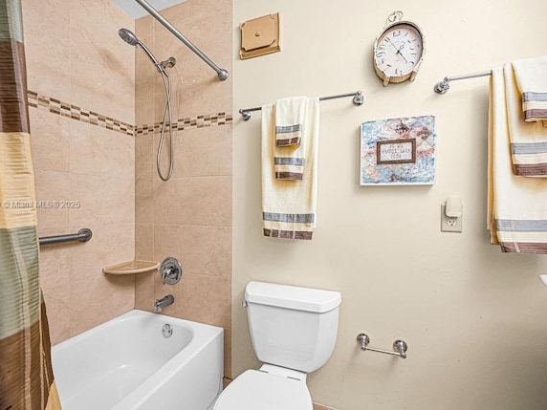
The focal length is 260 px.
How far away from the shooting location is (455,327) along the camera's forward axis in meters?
1.13

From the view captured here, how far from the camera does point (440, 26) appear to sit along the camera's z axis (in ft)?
3.69

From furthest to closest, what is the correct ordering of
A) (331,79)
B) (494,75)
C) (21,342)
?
(331,79), (494,75), (21,342)

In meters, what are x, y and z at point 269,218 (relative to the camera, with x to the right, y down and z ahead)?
(-0.03, 0.07, 1.27)

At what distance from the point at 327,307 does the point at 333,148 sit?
74 centimetres

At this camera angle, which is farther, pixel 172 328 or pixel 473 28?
pixel 172 328

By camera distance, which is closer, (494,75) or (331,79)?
(494,75)

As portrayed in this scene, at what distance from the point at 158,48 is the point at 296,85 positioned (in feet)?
3.21

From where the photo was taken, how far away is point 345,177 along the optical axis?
1257 mm

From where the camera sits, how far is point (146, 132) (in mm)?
1636

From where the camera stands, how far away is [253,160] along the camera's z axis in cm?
140

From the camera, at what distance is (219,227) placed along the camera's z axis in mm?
1468

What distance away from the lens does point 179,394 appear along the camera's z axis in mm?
1057

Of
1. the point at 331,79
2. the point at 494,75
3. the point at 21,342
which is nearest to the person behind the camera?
the point at 21,342

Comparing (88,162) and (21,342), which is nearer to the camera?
(21,342)

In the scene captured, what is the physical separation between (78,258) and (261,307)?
103cm

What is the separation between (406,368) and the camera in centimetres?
118

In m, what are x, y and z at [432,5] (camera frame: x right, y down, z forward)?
(0.67, -0.85, 1.13)

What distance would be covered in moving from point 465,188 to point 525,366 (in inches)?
28.8

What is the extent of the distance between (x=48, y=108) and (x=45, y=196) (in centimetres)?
43

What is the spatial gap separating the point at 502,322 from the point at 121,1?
8.35ft

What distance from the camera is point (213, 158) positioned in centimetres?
147

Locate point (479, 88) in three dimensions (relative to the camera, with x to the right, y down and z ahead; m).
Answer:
(0.83, -0.47, 1.09)
